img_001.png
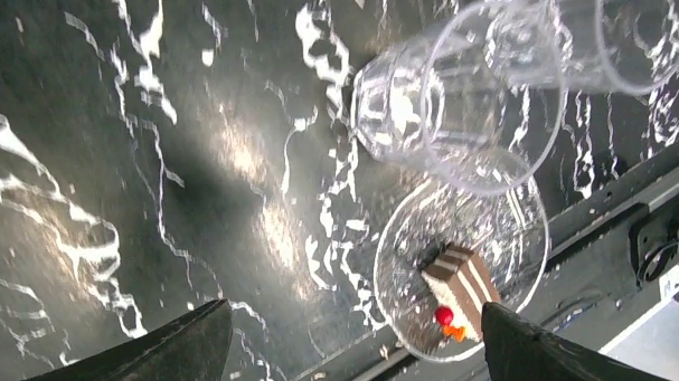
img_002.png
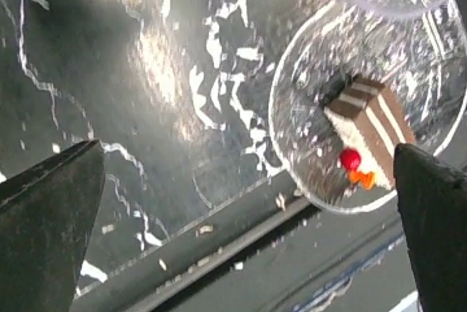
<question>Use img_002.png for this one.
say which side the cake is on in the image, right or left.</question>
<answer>right</answer>
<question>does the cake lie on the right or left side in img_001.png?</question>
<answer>right</answer>
